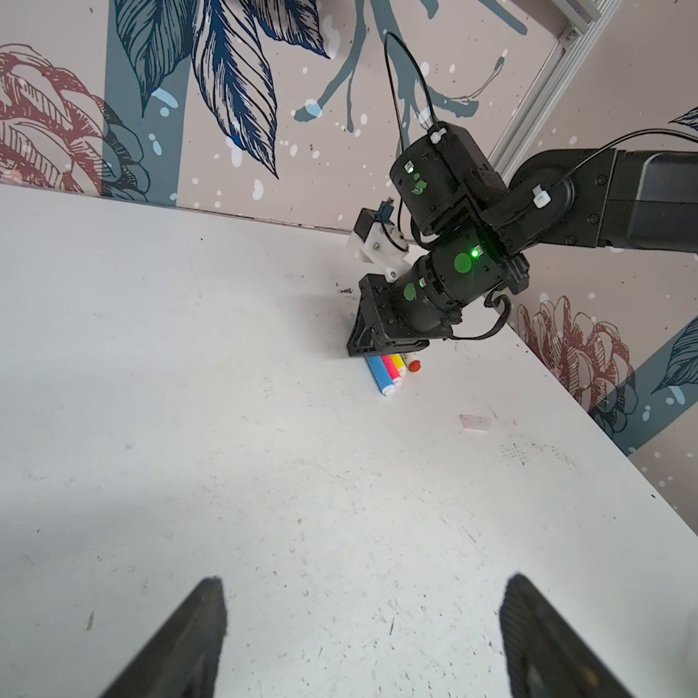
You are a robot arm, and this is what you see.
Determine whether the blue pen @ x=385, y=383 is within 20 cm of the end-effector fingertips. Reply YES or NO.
NO

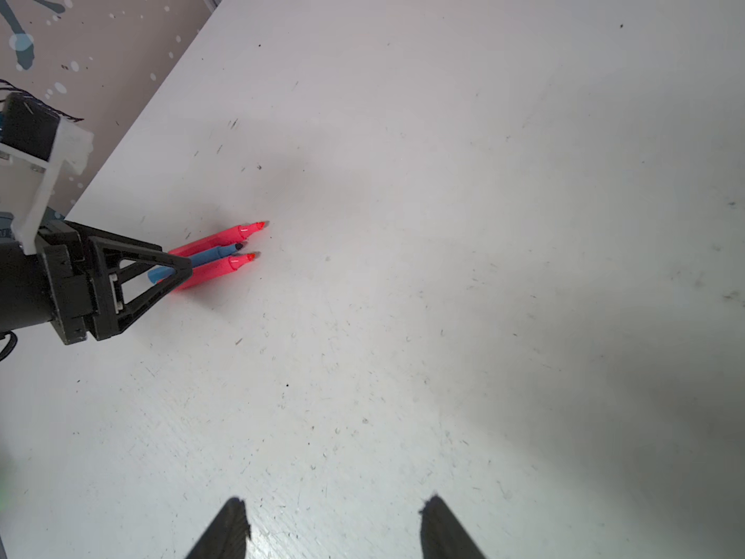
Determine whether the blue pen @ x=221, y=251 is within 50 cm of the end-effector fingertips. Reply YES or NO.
YES

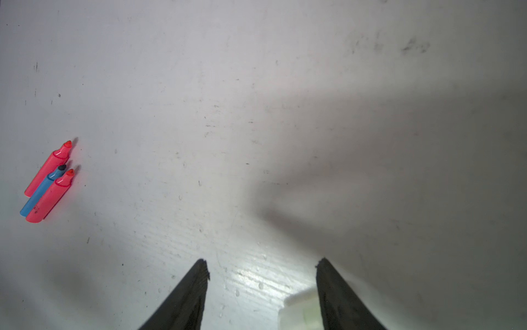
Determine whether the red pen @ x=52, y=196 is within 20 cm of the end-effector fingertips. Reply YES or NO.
NO

